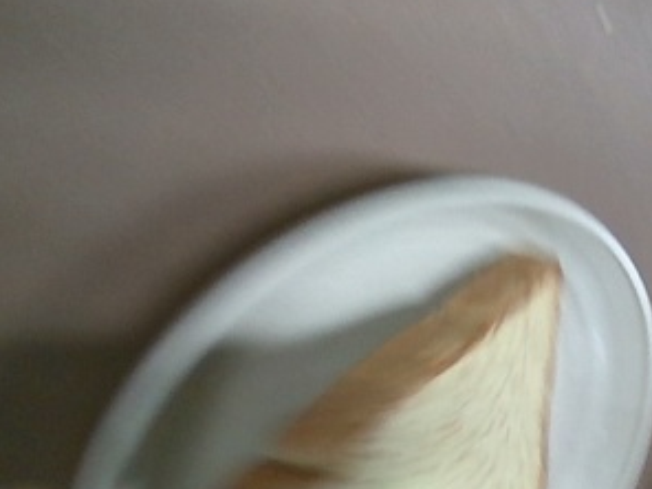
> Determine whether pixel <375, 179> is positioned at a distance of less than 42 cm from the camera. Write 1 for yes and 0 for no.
1
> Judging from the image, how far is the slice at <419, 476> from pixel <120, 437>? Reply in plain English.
Around 7.5 cm.
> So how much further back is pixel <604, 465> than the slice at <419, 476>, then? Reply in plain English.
10.0 cm, approximately.
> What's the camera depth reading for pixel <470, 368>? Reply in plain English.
22.8 cm or so.
